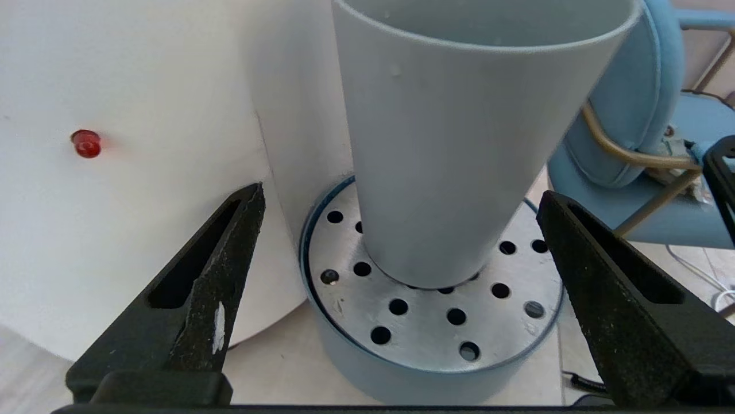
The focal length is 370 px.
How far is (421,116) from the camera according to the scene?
9.1cm

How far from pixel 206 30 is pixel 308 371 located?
0.15 m

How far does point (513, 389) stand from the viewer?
17.7cm

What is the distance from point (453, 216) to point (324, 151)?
0.241 feet

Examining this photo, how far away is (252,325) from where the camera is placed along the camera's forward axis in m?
0.17

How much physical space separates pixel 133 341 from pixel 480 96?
87mm

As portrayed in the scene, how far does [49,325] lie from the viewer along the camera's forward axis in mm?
133

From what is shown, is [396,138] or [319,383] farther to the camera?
[319,383]

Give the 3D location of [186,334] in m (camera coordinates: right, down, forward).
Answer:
(-0.036, 0.024, 0.074)

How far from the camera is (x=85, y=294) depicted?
0.410 ft

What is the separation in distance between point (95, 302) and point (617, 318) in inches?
6.26

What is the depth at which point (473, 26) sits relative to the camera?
0.441ft

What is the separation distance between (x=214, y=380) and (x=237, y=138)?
2.85 inches

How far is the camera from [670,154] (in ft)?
2.07

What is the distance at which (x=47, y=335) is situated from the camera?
137mm

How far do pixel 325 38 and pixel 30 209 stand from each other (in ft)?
0.34

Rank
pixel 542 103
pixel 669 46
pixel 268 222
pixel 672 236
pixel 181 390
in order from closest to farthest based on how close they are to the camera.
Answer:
1. pixel 181 390
2. pixel 542 103
3. pixel 268 222
4. pixel 669 46
5. pixel 672 236

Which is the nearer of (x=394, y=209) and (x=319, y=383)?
(x=394, y=209)

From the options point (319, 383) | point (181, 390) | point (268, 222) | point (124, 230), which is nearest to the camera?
point (181, 390)

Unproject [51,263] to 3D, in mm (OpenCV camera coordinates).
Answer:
(-96, 15, 111)

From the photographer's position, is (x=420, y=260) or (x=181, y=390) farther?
(x=420, y=260)

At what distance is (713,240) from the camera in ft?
2.51

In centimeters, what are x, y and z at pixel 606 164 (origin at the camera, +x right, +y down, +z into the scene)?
(44.8, -9.1, 69.0)
